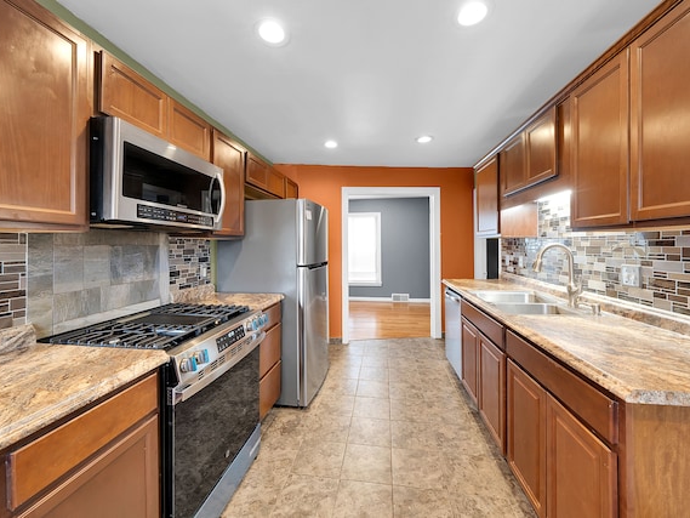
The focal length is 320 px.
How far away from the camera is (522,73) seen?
6.61 feet

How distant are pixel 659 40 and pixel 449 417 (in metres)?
2.38

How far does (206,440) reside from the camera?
140 cm

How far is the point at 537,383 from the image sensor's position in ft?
4.76

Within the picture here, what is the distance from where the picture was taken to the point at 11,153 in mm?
949

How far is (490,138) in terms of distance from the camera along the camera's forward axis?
3209 mm

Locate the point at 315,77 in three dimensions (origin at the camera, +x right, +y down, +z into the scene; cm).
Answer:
(-19, -114, 202)

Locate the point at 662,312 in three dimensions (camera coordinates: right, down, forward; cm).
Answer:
(152, 26, 162)

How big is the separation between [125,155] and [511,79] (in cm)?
222

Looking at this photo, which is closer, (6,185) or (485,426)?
(6,185)

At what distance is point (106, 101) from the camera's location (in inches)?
50.2

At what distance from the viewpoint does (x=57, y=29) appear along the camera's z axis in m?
1.08

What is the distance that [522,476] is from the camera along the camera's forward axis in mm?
1622

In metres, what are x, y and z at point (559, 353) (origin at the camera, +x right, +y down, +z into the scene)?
(0.80, 0.36, 1.25)

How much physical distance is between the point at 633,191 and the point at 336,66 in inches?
62.9

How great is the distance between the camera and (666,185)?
1.25 meters

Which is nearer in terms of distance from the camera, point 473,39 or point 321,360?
point 473,39

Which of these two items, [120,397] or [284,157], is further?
[284,157]

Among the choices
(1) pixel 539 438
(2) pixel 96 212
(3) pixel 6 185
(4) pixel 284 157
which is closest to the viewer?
(3) pixel 6 185

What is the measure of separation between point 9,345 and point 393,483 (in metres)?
1.90

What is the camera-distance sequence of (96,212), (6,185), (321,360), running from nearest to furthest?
1. (6,185)
2. (96,212)
3. (321,360)

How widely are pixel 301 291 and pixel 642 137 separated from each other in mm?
2083

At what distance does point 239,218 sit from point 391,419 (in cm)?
190
